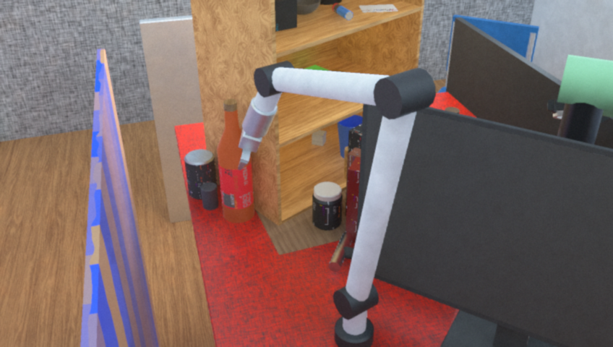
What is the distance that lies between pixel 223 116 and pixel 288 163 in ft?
0.933

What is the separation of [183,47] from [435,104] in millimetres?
1147

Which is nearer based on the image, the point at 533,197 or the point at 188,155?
the point at 533,197

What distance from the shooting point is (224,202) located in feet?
4.701

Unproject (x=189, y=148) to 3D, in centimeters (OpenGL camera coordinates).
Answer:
(-34.1, 7.2, -175.6)

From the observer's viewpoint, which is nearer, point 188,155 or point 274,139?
point 274,139

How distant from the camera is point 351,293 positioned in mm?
1048

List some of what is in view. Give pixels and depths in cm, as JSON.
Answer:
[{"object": "jar", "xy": [327, 206], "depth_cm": 137.8}, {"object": "cube", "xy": [319, 138], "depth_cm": 173.5}, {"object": "bowl", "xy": [309, 8], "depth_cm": 140.4}, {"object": "bottle", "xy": [230, 176], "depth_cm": 138.0}]

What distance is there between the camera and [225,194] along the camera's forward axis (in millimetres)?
1415

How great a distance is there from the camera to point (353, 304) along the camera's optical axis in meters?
1.047

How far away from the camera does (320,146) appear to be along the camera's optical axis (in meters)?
1.744

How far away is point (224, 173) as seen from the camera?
138.4cm

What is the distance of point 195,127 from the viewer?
73.50 inches

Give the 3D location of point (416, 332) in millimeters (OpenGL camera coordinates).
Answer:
(208, -303, -1151)

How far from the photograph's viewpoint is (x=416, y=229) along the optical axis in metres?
1.064

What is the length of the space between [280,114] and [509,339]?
0.714m

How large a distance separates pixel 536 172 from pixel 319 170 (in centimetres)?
79.6

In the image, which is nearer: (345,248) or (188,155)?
(345,248)
